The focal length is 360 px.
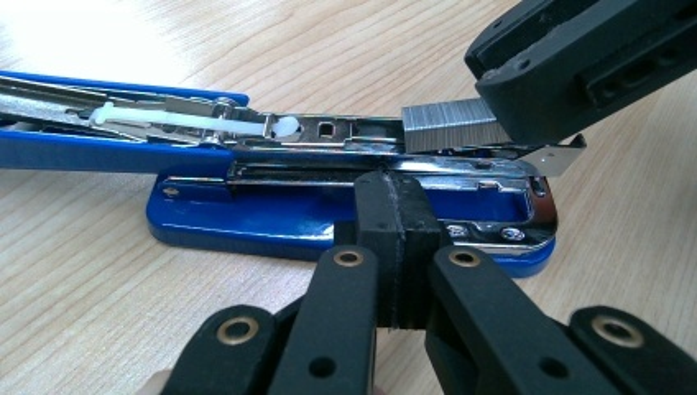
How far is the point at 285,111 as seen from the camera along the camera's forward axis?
0.505ft

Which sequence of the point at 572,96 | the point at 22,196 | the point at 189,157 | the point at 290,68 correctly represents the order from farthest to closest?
1. the point at 290,68
2. the point at 22,196
3. the point at 189,157
4. the point at 572,96

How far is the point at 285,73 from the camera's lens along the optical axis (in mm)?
168

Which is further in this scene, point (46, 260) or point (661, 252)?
point (661, 252)

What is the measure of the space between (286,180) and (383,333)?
0.054 meters

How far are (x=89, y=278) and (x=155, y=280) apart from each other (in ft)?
0.063

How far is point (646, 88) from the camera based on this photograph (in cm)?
7.3

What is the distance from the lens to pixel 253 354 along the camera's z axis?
0.049 m

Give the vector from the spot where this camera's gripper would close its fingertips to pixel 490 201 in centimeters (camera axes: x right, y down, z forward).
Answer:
(3.8, -0.1, 0.9)

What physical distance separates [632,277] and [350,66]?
5.65 inches

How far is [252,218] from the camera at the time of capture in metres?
0.111

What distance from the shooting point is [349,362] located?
0.143 ft

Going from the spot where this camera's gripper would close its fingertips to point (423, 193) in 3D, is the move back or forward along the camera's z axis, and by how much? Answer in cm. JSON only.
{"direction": "back", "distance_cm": 3.2}

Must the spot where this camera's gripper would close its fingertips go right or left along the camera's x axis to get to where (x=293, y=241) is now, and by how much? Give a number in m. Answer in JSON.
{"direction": "left", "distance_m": 0.027}

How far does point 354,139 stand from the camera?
4.09 inches

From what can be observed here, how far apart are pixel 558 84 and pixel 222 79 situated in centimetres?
13.6

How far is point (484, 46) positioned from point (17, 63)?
0.634 feet

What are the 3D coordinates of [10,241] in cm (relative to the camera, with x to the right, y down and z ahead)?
(-10.6, 1.4, 11.2)

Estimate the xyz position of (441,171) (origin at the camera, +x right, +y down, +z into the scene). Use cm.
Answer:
(2.8, -0.8, 10.9)

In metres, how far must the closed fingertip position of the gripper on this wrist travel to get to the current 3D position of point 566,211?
0.078

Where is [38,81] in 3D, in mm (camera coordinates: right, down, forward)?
(-91, -34, 103)

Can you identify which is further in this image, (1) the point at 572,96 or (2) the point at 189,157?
(2) the point at 189,157

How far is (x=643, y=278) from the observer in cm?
12.4

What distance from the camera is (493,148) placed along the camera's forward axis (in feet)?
0.355

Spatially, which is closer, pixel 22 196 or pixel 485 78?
pixel 485 78

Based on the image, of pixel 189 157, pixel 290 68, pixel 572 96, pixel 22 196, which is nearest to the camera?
pixel 572 96

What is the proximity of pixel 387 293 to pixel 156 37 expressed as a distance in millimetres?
177
